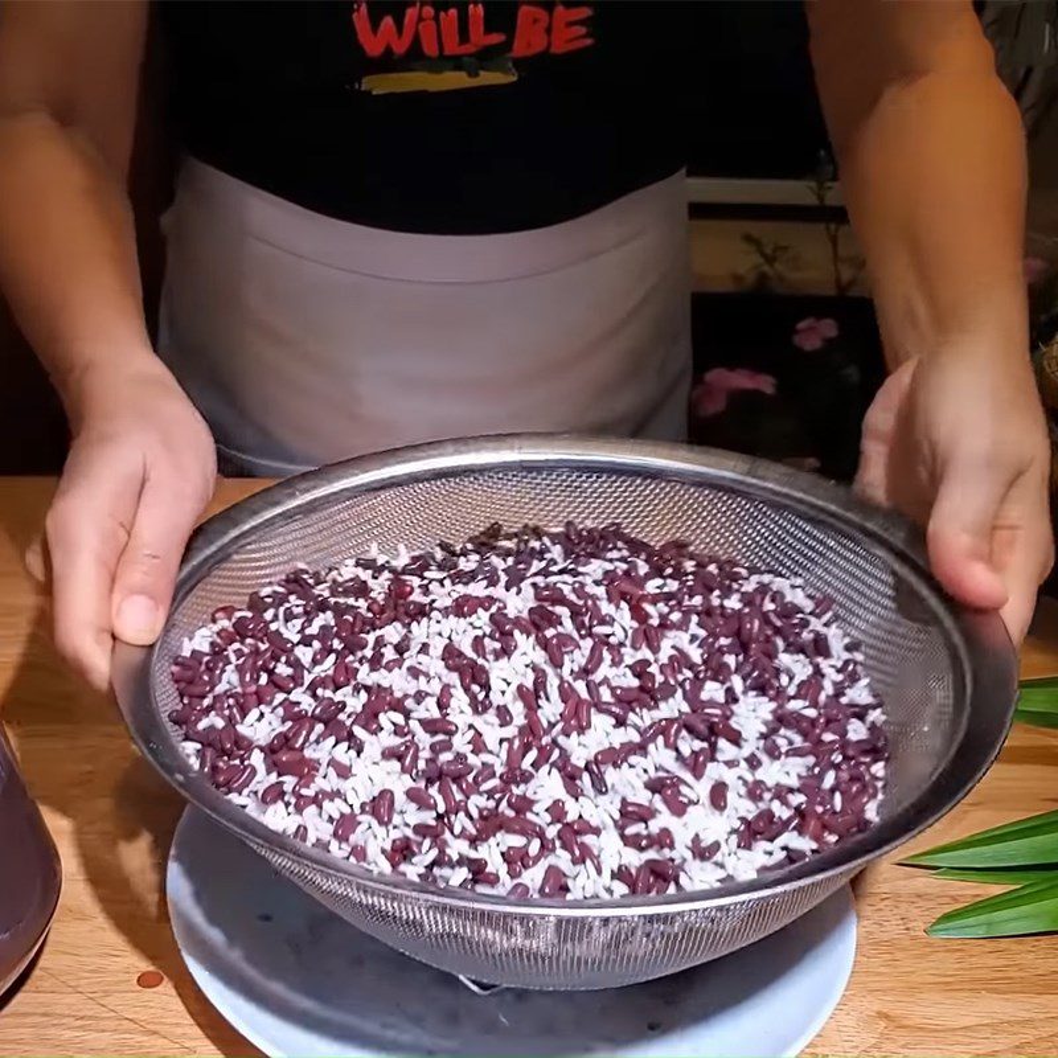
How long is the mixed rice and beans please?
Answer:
Best guess, 29.7cm.
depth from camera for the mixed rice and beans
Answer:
83.5cm.
